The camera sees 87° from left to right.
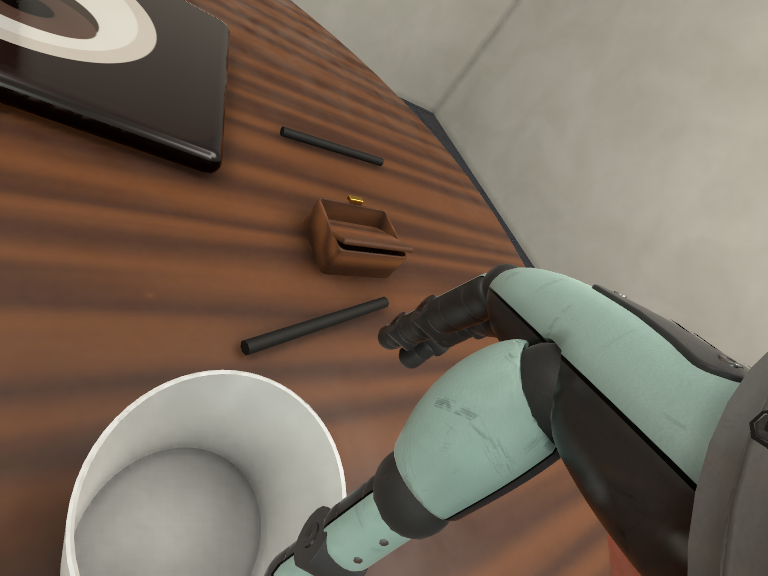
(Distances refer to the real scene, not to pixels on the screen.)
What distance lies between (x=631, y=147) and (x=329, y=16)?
1.927 m

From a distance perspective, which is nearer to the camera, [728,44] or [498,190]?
[728,44]

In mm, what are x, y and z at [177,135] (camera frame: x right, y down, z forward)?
(-180, -133, 353)

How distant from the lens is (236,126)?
0.458 meters

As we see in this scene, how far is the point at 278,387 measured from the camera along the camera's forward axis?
191mm

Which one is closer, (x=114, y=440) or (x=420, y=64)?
(x=114, y=440)

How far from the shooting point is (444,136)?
3.199 meters

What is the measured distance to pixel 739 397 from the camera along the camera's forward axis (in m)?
0.045

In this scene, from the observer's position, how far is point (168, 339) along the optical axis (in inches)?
10.72

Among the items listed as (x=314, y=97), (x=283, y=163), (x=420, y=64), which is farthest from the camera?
(x=420, y=64)

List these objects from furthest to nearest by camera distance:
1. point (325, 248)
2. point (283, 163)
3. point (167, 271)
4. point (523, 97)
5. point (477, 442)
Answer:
point (523, 97), point (283, 163), point (325, 248), point (167, 271), point (477, 442)

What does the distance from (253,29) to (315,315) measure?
1.730 ft

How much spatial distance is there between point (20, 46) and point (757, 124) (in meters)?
2.594

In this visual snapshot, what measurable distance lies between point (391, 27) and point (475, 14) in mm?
624

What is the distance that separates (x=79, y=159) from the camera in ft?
1.034

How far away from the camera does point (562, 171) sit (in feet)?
8.353

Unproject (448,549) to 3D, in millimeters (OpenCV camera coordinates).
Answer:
(48, 193, 299)

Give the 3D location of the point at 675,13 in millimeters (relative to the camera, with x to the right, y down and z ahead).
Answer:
(1524, -1435, 2120)

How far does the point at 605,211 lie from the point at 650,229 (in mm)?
261

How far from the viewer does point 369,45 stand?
2708mm

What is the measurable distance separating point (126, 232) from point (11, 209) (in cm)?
6.4

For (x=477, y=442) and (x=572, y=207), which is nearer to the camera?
(x=477, y=442)

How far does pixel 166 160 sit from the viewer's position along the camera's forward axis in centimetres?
36.6
